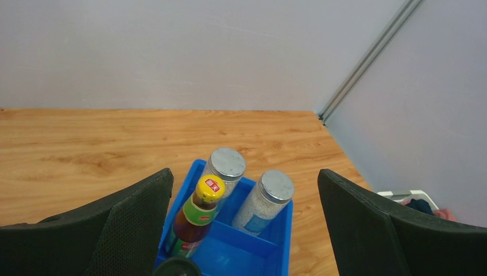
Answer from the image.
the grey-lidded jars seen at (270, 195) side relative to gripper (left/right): right
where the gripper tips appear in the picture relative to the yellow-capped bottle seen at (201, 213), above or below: above
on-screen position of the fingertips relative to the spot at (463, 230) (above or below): above
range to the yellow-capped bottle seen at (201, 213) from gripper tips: 17.5cm
